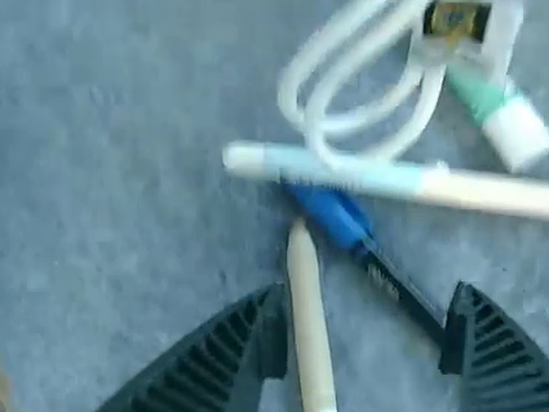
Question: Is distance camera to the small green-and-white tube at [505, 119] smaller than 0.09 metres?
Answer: no

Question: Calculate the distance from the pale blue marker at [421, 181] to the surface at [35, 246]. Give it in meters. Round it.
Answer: about 0.15 metres

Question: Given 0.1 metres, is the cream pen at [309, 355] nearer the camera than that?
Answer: no

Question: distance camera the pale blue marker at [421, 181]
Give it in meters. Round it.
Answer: about 0.22 metres

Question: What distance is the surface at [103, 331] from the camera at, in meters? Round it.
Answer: about 0.22 metres

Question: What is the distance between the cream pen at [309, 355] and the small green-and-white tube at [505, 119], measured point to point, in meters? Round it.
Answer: about 0.12 metres

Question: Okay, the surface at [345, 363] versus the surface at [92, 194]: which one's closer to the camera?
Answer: the surface at [345, 363]

